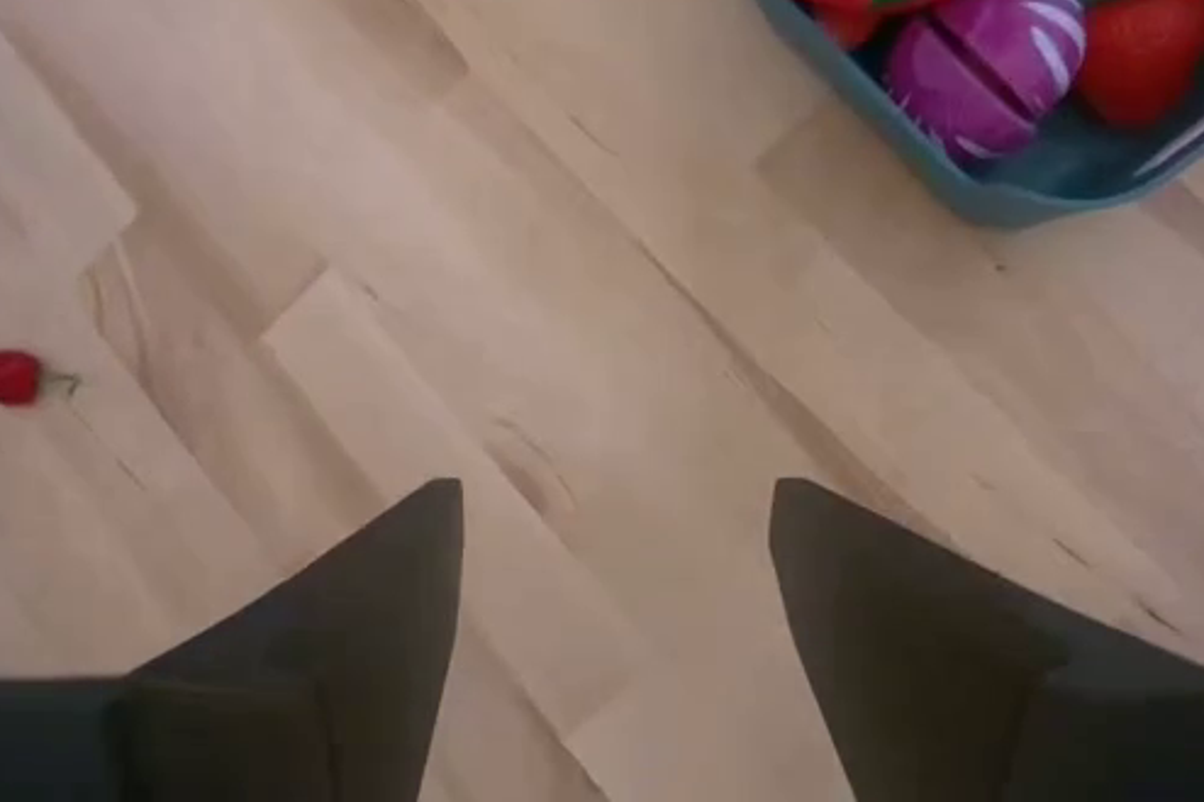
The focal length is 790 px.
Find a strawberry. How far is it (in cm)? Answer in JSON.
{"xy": [1146, 47], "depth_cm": 22.5}
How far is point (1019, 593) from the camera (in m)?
0.072
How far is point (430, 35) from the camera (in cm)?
30.8
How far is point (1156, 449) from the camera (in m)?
0.245
